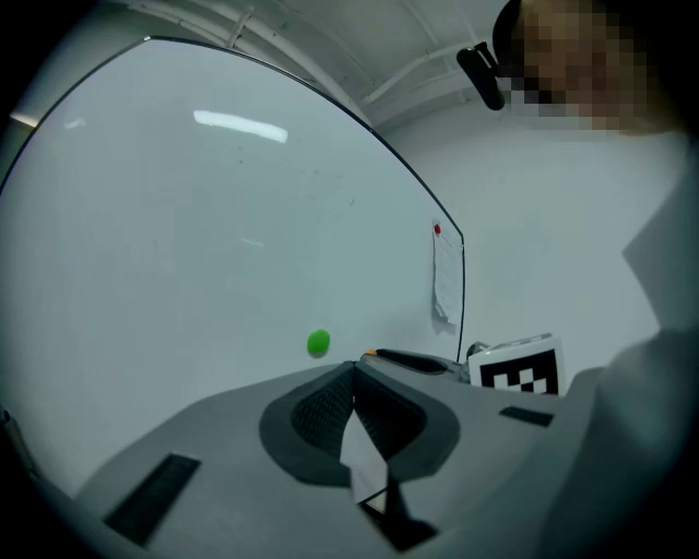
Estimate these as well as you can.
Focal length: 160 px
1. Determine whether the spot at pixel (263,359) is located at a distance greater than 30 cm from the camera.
Nope
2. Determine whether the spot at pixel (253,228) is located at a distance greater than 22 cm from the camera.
Nope
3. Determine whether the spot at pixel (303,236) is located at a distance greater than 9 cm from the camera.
Yep
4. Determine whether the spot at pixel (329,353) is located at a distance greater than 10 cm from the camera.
Yep
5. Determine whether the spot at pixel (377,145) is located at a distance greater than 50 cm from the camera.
Nope
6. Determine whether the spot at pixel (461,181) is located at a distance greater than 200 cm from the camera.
Nope
